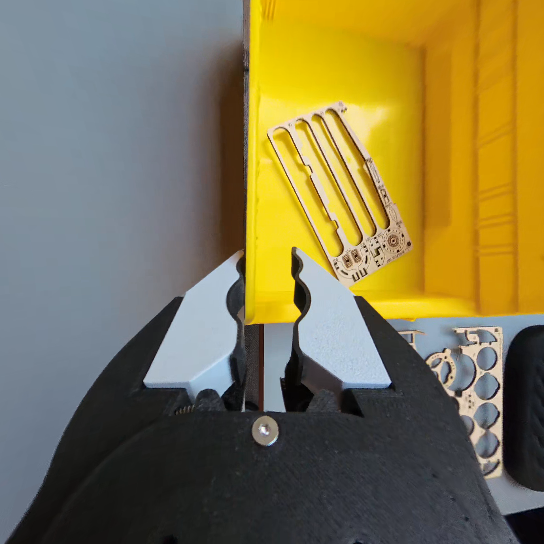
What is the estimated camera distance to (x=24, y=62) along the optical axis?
0.193 m

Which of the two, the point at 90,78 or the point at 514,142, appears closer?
the point at 514,142

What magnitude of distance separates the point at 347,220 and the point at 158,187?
0.181m

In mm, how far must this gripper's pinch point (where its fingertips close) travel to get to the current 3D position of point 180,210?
112

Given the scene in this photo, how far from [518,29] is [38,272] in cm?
42.3

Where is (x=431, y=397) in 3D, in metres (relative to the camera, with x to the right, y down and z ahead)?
(0.042, 0.033, 0.060)

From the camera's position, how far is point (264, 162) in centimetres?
21.1

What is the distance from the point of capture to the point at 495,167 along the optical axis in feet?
0.598

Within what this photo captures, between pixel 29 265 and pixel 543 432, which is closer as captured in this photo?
pixel 29 265

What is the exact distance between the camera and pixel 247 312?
0.125 m

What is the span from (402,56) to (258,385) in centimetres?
36.6

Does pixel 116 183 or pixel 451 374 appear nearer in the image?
pixel 116 183

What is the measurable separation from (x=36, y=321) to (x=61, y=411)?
0.263ft

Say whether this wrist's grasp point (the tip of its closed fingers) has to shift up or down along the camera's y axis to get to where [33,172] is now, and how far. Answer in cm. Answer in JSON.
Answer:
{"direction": "up", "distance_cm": 7.0}

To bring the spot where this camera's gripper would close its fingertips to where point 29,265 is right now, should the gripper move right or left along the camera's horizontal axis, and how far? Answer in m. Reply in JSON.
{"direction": "left", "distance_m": 0.204}

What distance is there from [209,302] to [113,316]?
163mm

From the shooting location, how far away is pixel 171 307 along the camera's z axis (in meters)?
0.090

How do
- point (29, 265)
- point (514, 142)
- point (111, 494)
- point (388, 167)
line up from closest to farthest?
point (111, 494), point (514, 142), point (29, 265), point (388, 167)

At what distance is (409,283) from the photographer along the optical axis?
237mm

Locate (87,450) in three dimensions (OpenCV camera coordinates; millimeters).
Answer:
(-41, 40, 51)

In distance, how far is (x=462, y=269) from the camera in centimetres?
20.7

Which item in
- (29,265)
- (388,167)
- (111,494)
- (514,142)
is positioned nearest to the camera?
(111,494)

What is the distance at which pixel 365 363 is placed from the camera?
68 mm

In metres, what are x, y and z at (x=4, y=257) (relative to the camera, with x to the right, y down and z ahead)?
(-0.222, -0.012, 0.190)

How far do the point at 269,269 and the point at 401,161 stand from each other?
0.586 feet

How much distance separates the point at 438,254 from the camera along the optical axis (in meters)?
0.227

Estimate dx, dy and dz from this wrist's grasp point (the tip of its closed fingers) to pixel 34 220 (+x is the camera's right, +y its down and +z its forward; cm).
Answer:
(-20.1, -2.9, 4.1)
